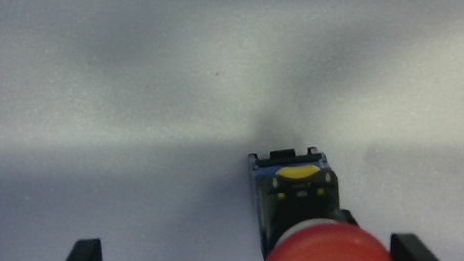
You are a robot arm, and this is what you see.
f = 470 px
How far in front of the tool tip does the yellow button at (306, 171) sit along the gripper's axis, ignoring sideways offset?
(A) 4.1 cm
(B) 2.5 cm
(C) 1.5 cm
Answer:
B
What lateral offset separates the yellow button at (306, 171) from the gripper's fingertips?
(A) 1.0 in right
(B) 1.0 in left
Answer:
A
